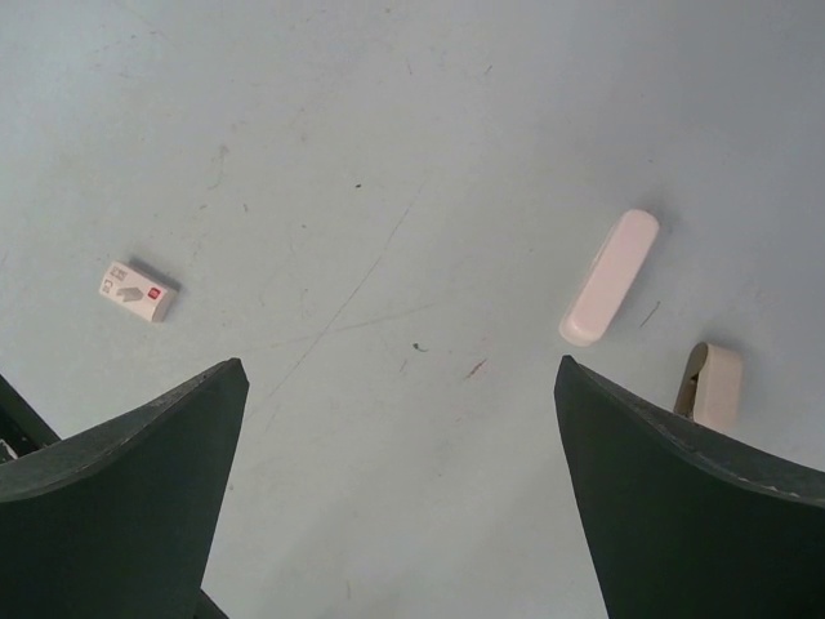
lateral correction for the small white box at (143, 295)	Left by 20.7 centimetres.
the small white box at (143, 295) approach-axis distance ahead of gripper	20.7 centimetres.
